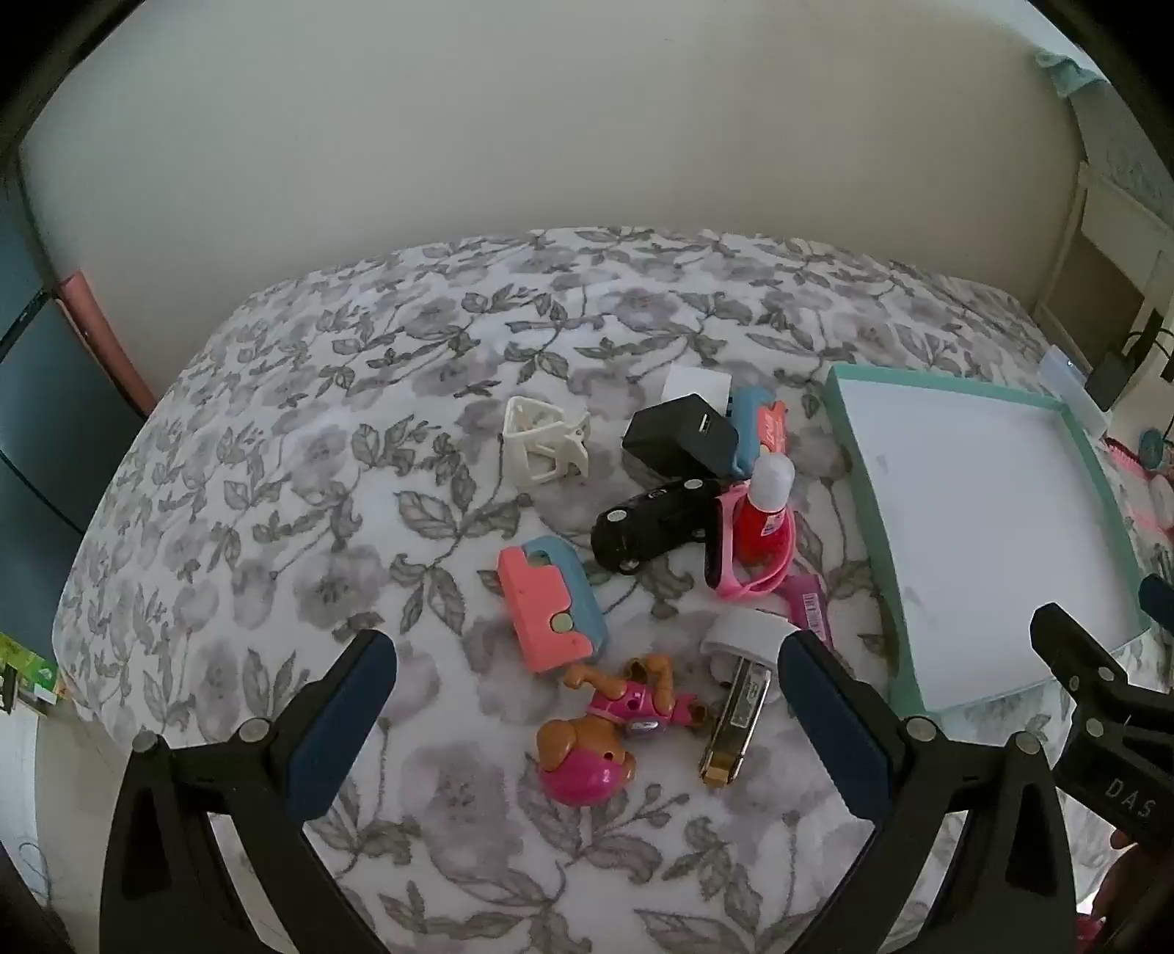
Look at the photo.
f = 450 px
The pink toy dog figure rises 1.4 inches from the tabletop.
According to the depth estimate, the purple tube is 8.4 inches from the camera.
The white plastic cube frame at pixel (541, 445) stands 1.9 inches high.
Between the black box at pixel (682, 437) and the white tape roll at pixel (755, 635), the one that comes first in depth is the white tape roll.
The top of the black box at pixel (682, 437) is 2.2 inches above the tabletop.
